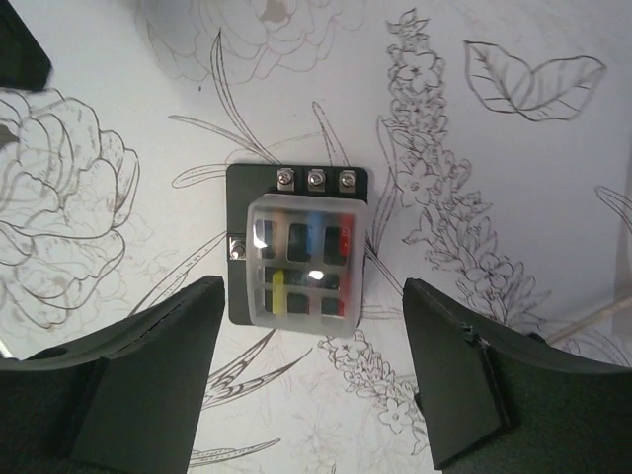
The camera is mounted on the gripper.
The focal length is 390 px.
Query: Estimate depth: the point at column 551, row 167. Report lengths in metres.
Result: The point at column 551, row 167 sits about 0.190 m away.
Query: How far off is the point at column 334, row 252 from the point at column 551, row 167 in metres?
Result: Roughly 0.117 m in a straight line.
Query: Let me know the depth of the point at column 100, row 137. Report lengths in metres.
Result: It's about 0.197 m away.
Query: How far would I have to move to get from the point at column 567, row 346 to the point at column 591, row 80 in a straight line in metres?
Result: It comes to 0.136 m.
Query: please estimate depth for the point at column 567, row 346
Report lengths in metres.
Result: I'd estimate 0.209 m.
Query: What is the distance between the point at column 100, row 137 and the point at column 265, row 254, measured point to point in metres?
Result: Approximately 0.108 m.
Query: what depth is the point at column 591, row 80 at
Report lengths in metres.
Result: It's roughly 0.181 m from the lens.
